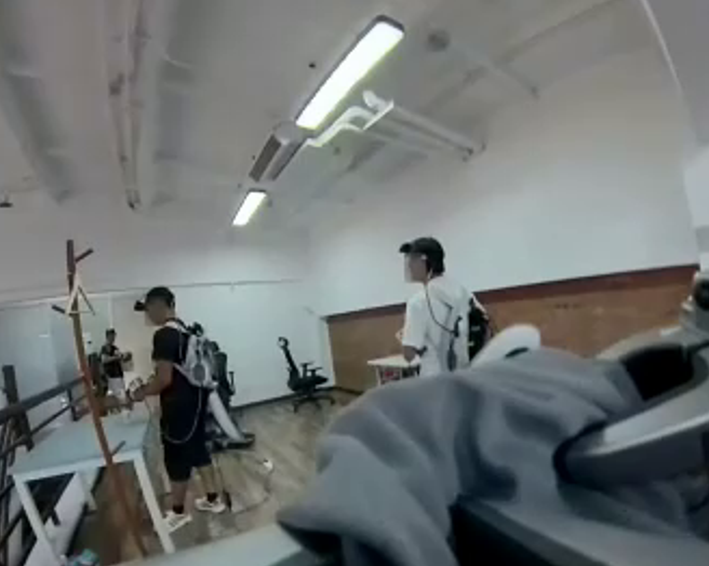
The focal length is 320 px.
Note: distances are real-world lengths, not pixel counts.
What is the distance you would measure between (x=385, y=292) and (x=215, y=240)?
126.15 inches

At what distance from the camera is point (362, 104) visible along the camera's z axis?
2.679 metres

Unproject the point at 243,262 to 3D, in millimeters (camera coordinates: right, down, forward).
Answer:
(-1938, -378, 5783)

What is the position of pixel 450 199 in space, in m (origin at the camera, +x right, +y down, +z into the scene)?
(0.981, -0.900, 3.335)

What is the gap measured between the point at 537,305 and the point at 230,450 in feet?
11.898

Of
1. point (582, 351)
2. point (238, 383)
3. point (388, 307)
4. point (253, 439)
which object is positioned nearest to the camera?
point (582, 351)

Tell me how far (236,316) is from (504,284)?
4451mm

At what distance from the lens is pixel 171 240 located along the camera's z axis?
5.375m

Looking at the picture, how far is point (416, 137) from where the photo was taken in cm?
280.4

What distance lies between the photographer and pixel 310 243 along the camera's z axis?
6.260 metres

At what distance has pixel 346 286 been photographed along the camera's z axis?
5164 millimetres

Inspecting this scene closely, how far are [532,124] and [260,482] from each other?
12.886 ft

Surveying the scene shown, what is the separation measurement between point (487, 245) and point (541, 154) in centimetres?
96.1

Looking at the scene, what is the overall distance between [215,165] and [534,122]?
3857 millimetres

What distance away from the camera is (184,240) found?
17.892 feet

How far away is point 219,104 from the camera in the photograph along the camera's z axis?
317.1 centimetres

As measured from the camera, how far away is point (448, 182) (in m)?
3.359

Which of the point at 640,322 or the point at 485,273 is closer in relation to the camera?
the point at 640,322

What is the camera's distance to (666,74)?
1511mm

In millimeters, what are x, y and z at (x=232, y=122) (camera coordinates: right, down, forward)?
(-1351, -1748, 3475)

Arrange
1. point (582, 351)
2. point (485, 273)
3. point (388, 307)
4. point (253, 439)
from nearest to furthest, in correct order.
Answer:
point (582, 351), point (485, 273), point (253, 439), point (388, 307)

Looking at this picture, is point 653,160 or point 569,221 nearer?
point 653,160

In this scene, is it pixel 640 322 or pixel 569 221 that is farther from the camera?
pixel 569 221
